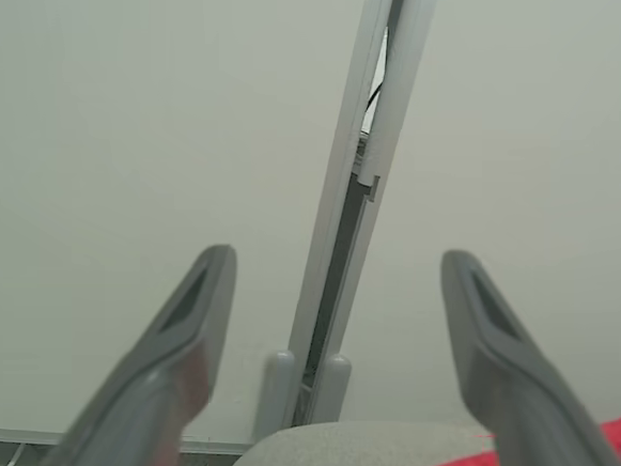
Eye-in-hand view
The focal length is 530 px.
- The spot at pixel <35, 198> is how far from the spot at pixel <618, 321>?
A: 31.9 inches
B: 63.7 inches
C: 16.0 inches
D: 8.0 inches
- A
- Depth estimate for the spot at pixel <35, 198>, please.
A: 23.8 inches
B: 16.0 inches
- A
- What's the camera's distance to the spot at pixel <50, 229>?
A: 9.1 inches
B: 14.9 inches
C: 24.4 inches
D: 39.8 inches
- C
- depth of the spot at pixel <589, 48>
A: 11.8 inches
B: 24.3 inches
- B
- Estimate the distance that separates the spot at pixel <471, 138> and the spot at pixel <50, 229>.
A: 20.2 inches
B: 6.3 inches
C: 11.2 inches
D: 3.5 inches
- A
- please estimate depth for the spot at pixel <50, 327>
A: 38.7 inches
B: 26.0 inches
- B
